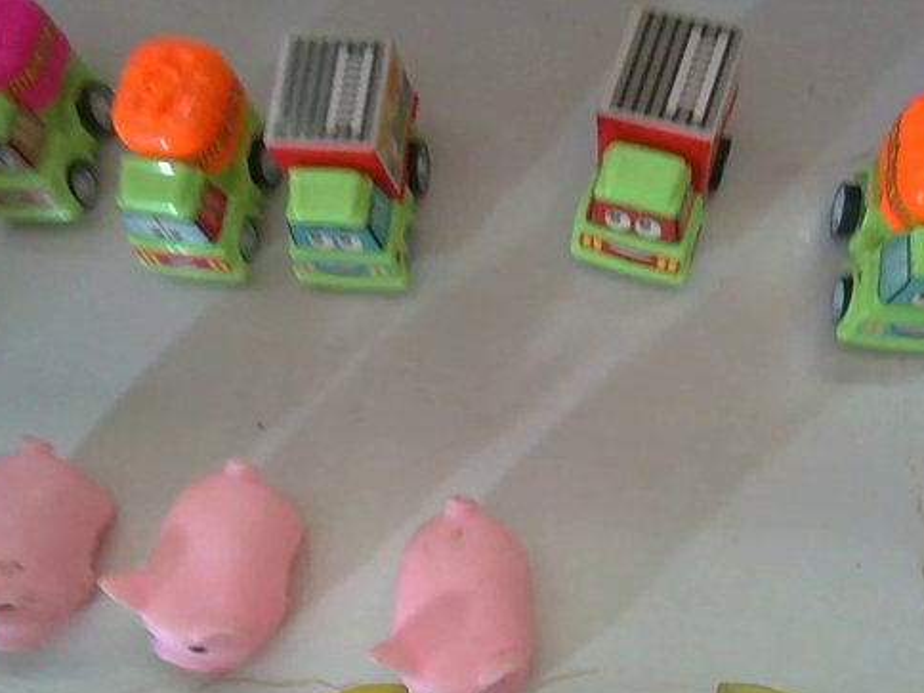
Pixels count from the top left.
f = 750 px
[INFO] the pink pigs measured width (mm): 41
